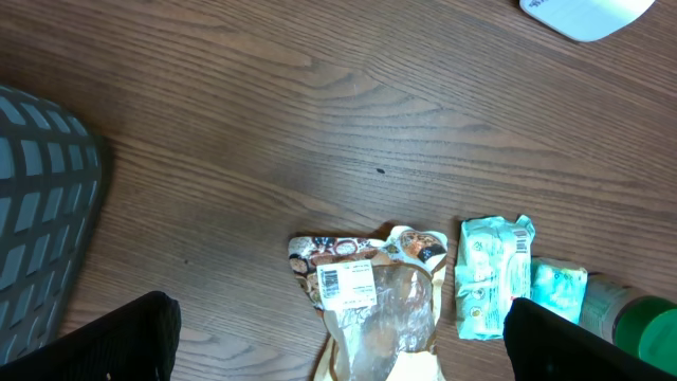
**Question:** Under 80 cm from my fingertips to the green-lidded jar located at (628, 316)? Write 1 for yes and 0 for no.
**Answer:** 1

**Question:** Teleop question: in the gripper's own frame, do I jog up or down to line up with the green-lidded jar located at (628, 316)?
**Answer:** down

